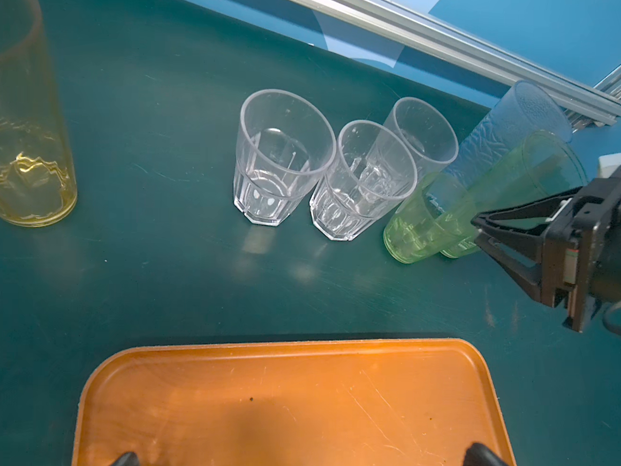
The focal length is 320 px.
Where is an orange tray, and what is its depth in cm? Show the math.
Location: (368, 414)
Endpoints: (74, 441), (507, 435)
Size in the image = sqrt((507 - 74)**2 + (441 - 435)**2) = 433 px
Real size ~ 38.0 cm
Distance from the camera = focal length * real size / size in the image = 320 * 38.0 / 433 = 28.1 cm
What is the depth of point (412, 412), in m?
0.305
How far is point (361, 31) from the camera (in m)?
0.459
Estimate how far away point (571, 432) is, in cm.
37.7
